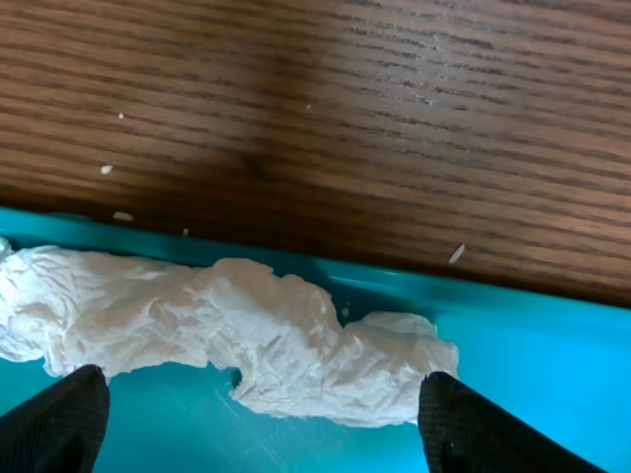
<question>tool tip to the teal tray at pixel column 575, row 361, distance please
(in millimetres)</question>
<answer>approx 96 mm</answer>
